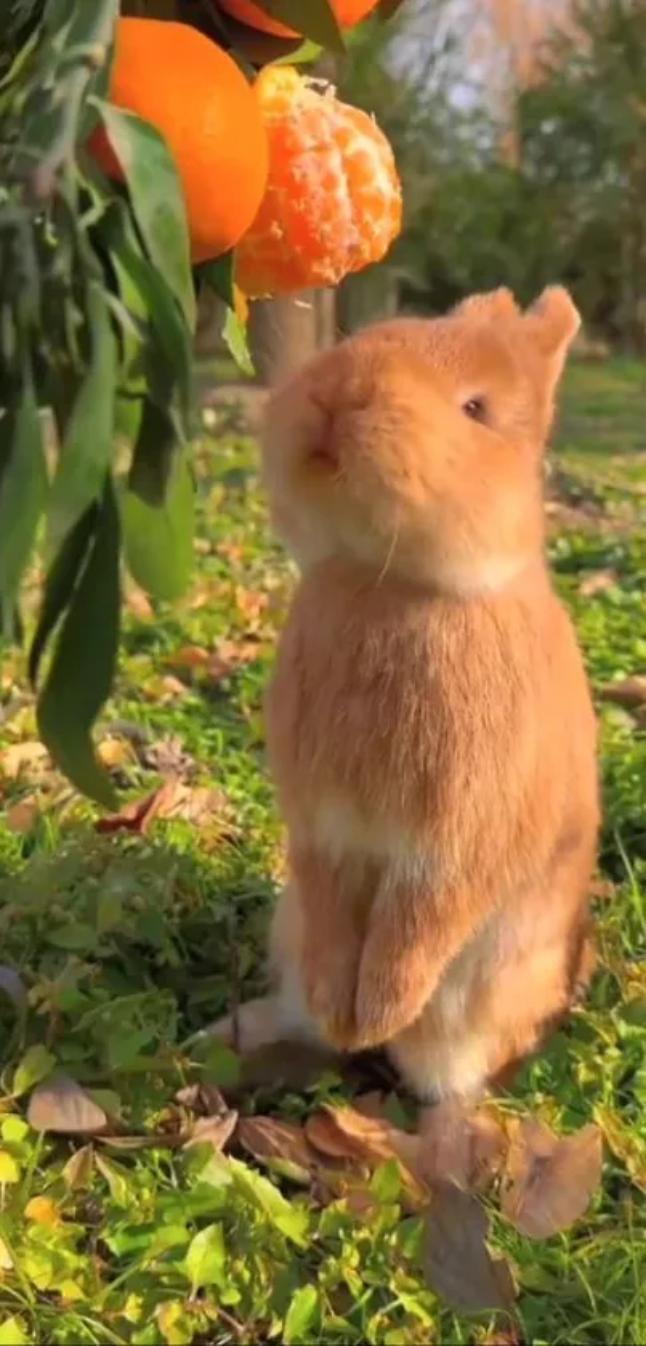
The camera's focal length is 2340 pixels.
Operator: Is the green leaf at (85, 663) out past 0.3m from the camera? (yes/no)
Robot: Yes.
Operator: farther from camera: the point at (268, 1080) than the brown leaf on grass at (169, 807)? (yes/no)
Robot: No.
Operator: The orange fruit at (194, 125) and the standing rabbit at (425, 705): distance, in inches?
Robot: Looks like 8.4in.
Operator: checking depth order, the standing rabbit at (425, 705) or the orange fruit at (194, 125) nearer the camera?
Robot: I'd say the orange fruit.
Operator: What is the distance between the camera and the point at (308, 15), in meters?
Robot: 0.558m from the camera.
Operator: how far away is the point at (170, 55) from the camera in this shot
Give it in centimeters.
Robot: Depth: 54.0cm.
